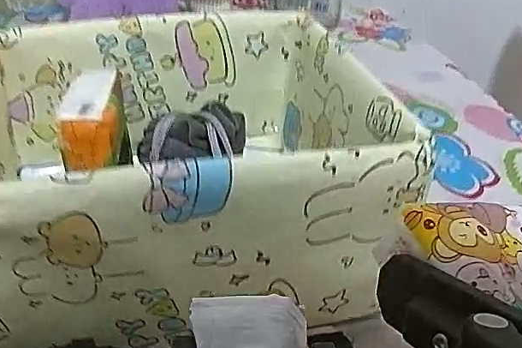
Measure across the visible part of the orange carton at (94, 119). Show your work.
True span ≈ 2.9 cm
Endpoints: (56, 119), (120, 119)
Span in pixels = 120 − 56 = 64 px
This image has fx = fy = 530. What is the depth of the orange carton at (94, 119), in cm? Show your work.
Depth = focal length × true span / span in pixels = 530 × 2.9 / 64 = 24.0 cm
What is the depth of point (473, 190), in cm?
33.7
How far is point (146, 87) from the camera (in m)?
0.29
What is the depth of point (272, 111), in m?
0.32
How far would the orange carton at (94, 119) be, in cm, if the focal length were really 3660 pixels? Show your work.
Depth = focal length × true span / span in pixels = 3660 × 2.9 / 64 = 165.8 cm
